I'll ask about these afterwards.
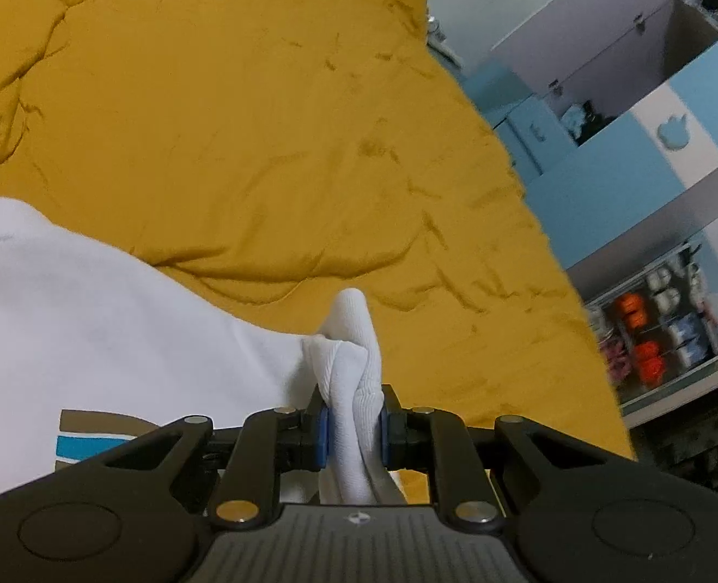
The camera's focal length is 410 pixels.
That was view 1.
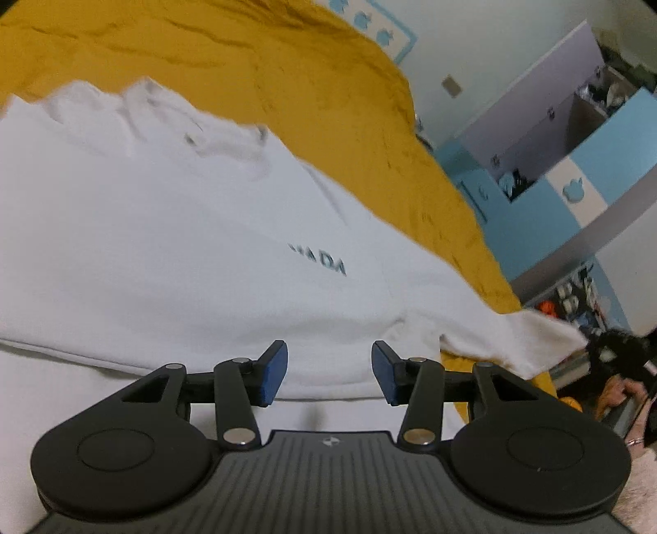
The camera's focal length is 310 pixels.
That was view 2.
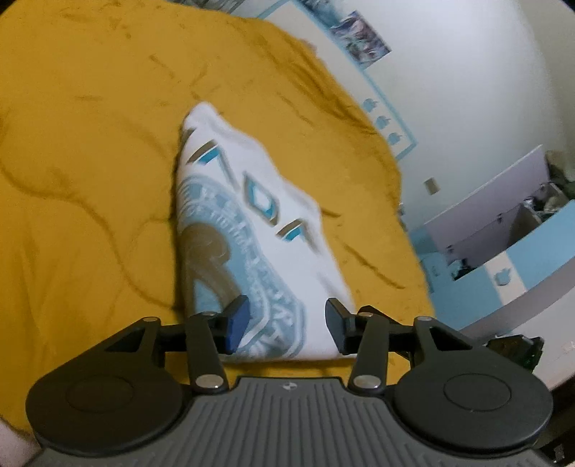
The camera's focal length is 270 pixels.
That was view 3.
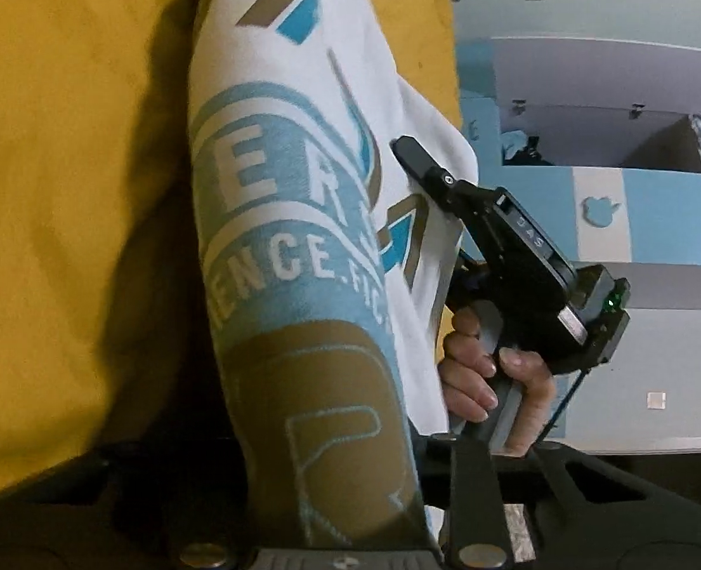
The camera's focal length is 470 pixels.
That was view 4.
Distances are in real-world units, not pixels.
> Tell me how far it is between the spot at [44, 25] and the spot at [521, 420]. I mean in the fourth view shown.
approximately 35.1 centimetres
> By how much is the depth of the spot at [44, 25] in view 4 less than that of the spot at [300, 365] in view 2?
14.7 centimetres
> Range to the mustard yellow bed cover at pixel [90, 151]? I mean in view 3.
approximately 15.3 centimetres
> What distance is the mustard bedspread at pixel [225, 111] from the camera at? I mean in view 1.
approximately 27.9 centimetres
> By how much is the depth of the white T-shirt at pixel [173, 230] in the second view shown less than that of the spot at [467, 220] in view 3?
170.1 centimetres
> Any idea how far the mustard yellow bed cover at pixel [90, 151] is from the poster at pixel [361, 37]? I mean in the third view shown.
approximately 211.0 centimetres
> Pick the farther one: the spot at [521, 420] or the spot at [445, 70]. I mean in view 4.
the spot at [445, 70]
